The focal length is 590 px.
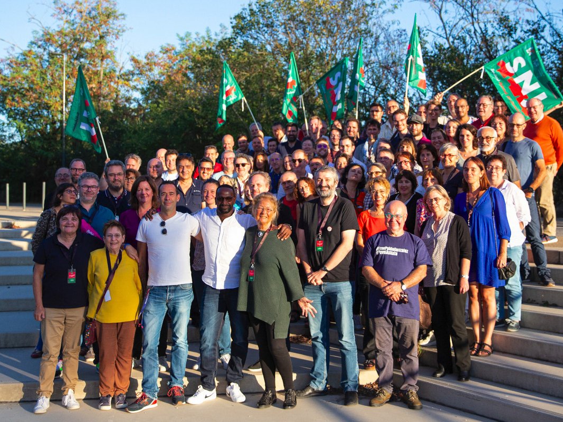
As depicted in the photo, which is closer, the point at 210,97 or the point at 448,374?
the point at 448,374

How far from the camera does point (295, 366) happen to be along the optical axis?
20.7 feet

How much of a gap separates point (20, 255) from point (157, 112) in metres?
18.2

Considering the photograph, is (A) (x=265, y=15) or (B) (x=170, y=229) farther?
(A) (x=265, y=15)

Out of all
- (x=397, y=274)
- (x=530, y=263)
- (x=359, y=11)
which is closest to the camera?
(x=397, y=274)

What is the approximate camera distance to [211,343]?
18.5 feet

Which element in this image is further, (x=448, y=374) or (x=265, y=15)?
(x=265, y=15)

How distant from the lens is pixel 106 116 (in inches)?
1250

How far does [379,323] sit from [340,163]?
2.94 metres

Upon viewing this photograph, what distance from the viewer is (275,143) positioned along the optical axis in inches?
412

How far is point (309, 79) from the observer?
23703 millimetres

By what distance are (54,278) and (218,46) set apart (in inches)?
914

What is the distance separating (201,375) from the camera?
5749 millimetres

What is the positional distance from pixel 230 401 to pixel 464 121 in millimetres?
5548

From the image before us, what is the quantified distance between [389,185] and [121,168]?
124 inches

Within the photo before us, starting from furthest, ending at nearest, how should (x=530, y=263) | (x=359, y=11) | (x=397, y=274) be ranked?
1. (x=359, y=11)
2. (x=530, y=263)
3. (x=397, y=274)

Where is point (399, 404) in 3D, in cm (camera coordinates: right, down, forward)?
(112, 184, 558)

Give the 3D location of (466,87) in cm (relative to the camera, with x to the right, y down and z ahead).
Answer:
(568, -379, 1797)

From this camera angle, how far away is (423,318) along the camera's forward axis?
5.94 m

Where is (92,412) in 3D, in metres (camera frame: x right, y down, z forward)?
(-1.76, 1.88, 5.52)

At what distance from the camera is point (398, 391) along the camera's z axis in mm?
5793

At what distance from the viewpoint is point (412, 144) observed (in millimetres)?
7456

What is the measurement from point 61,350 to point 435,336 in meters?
3.84
